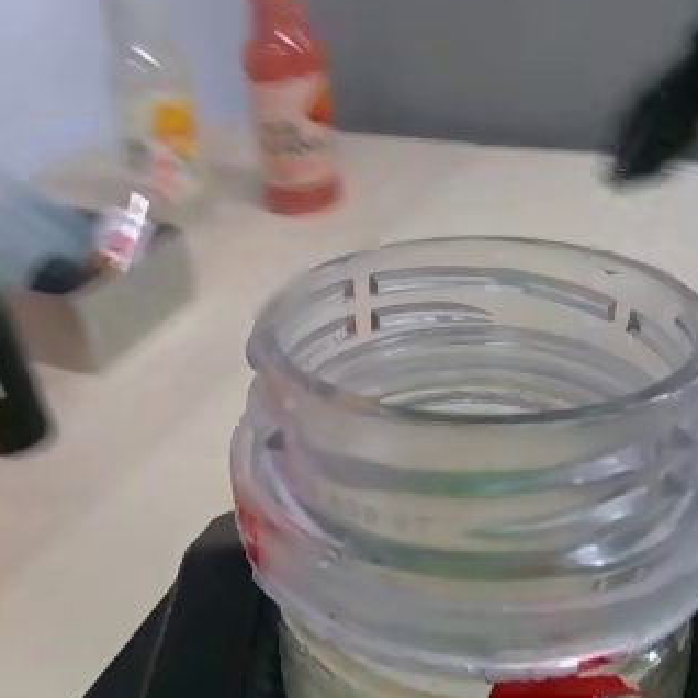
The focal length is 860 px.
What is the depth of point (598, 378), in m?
0.075
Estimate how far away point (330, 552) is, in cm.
6.1
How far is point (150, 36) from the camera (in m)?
0.627
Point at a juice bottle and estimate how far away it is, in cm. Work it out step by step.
Pixel: (284, 64)
Opposite edges: (248, 79), (324, 68)
Apparent span = sqrt((324 - 248)^2 + (79 - 68)^2) = 77 px
True span: about 6.0 cm
Distance from the camera = focal length * true span / apparent span = 860 * 6.0 / 77 = 67.0 cm
